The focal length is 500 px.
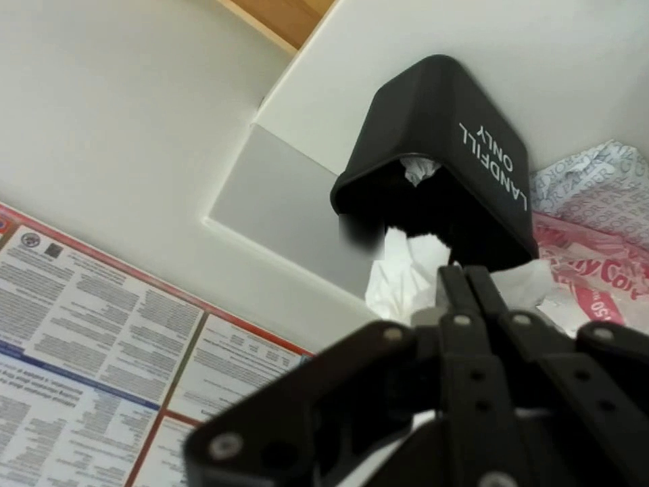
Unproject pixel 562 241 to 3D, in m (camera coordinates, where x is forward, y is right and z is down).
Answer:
(0.540, 0.270, -0.002)

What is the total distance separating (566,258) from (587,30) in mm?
242

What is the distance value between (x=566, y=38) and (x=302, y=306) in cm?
38.8

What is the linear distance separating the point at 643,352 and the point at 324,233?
525mm

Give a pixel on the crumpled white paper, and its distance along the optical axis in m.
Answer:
[404, 277], 0.180 m

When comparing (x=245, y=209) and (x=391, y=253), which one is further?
(x=245, y=209)

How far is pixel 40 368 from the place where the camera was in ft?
1.37

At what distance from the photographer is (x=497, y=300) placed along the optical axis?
0.14 meters

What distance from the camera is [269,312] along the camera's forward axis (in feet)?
1.82

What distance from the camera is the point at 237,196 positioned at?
57.3cm

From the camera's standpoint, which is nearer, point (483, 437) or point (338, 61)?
point (483, 437)

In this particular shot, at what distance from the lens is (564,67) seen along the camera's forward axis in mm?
455

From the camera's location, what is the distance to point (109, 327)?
1.492ft

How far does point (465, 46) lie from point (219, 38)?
34.4 centimetres

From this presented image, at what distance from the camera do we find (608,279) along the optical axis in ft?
1.74

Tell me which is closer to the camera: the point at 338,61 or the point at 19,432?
the point at 19,432

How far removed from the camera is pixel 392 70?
0.51 m

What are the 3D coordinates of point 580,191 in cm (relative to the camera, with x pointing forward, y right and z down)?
(52.8, 28.4, -5.8)
